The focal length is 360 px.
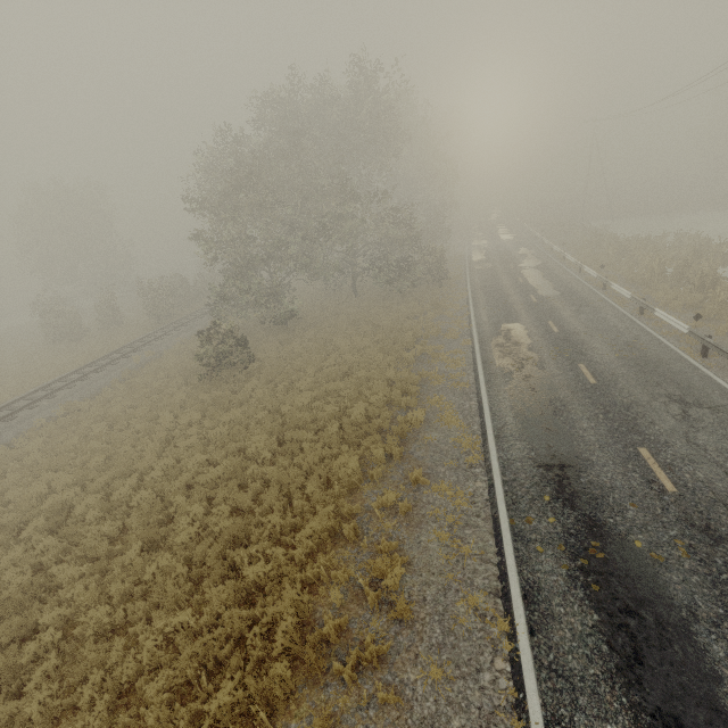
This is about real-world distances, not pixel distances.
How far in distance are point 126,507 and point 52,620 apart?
347 centimetres

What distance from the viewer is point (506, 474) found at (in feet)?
31.0

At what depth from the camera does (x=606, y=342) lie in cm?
1520

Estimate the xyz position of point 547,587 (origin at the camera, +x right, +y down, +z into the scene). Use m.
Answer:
(3.39, 4.12, 6.71)

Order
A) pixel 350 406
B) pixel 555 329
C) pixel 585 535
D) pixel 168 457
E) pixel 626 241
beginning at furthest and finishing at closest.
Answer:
pixel 626 241 > pixel 555 329 > pixel 350 406 > pixel 168 457 > pixel 585 535

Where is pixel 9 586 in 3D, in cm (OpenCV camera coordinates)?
(-808, 507, 830)

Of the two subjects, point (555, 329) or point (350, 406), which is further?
point (555, 329)

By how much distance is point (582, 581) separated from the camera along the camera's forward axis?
668 cm

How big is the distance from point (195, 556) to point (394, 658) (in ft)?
17.1

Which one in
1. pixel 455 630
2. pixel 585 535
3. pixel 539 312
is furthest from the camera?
pixel 539 312

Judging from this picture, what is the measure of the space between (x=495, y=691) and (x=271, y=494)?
658cm

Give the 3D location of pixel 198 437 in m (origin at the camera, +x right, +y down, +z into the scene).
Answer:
(-6.40, 2.84, 14.08)

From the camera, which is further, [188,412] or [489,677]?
[188,412]

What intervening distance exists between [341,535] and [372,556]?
42.6 inches

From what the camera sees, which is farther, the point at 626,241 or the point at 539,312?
the point at 626,241

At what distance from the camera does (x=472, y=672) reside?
5883 mm

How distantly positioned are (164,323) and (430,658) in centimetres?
3287

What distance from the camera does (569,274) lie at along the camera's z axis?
26.1 meters

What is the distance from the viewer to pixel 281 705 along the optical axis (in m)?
5.91

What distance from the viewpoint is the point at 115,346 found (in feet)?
88.1

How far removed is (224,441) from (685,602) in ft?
42.5

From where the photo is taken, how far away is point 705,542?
6.92 metres
